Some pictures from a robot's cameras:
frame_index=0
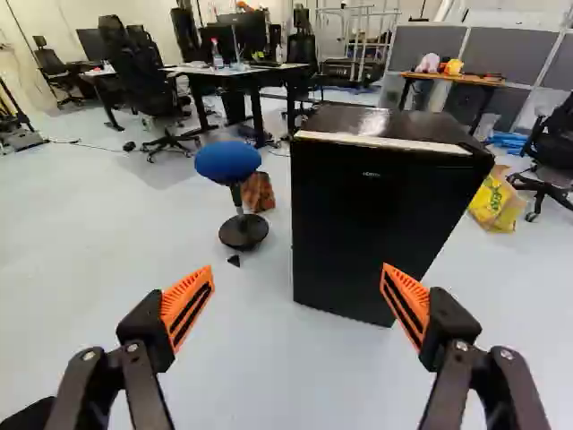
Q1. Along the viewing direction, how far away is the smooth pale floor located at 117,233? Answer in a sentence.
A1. Judging by eye, the smooth pale floor located at 117,233 is 1.46 m from the camera.

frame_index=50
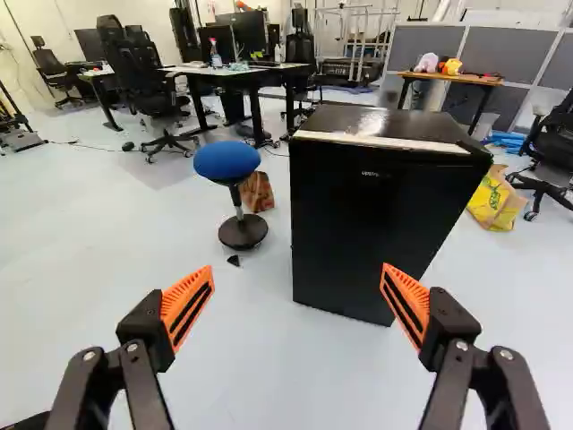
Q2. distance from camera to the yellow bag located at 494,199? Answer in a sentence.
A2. Along the camera's viewing axis, the yellow bag located at 494,199 is 1.41 m out.

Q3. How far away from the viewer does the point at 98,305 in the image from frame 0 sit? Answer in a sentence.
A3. Seen from the camera, the point at 98,305 in the image from frame 0 lies at a depth of 1.05 m.

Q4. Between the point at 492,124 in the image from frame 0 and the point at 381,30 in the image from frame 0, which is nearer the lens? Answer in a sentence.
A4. Checking the point at 381,30 in the image from frame 0 against the point at 492,124 in the image from frame 0, the one with less depth is the point at 492,124 in the image from frame 0.

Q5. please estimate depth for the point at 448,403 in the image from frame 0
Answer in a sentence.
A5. The scene depth at the point at 448,403 in the image from frame 0 is 0.08 m.

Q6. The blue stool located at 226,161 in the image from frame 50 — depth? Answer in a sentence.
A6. Looking through the camera, the blue stool located at 226,161 in the image from frame 50 is about 0.93 m away.

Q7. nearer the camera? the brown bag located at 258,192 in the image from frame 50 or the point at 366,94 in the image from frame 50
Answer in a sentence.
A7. The nearer to the camera, of the brown bag located at 258,192 in the image from frame 50 and the point at 366,94 in the image from frame 50, is the brown bag located at 258,192 in the image from frame 50.

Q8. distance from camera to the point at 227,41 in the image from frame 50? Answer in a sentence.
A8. The scene depth at the point at 227,41 in the image from frame 50 is 1.84 m.

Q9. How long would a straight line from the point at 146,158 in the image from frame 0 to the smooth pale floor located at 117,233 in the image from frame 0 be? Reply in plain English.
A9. Straight-line distance, the point at 146,158 in the image from frame 0 to the smooth pale floor located at 117,233 in the image from frame 0: 1.40 m.

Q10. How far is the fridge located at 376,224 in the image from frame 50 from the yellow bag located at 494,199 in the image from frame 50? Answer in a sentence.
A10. The segment joining the fridge located at 376,224 in the image from frame 50 and the yellow bag located at 494,199 in the image from frame 50 has a length of 1.35 m.

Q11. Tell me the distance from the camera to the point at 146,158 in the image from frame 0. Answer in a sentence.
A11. The estimated depth of the point at 146,158 in the image from frame 0 from the camera is 2.47 m.

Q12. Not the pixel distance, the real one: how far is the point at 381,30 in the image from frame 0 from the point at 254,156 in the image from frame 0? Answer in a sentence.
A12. Going straight from the point at 381,30 in the image from frame 0 to the point at 254,156 in the image from frame 0 covers 6.78 m.

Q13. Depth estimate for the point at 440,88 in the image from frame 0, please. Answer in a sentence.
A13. From where the picture was taken, the point at 440,88 in the image from frame 0 is about 2.72 m away.

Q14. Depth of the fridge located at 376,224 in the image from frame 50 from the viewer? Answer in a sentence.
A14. The camera sees the fridge located at 376,224 in the image from frame 50 at a depth of 0.63 m.

